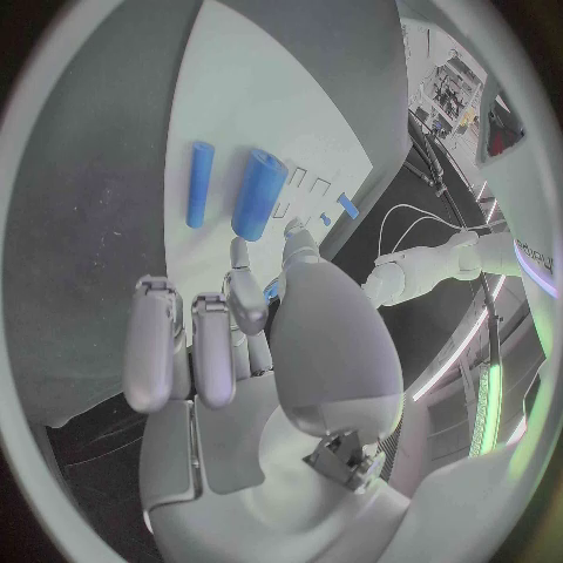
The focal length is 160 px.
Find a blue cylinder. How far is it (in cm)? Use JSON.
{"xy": [264, 175], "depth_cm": 10.1}
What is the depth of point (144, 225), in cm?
9.4
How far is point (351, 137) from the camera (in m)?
0.173
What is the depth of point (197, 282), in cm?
18.1
